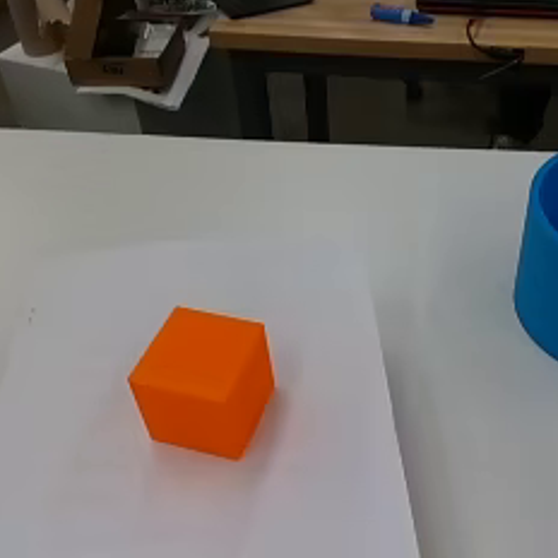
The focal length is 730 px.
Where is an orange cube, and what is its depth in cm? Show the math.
Position in the image: (205, 381)
Opposite edges: (186, 446), (219, 313)
Size in the image = √((219 - 186)² + (446 - 313)²) = 137 px
Real size ≈ 6.9 cm
Depth = focal length × real size / size in the image = 730 × 6.9 / 137 = 36.8 cm
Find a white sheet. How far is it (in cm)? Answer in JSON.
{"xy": [183, 460], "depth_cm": 37.4}
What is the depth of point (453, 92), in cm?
249.9
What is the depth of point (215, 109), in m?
1.804
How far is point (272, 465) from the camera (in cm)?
37.0
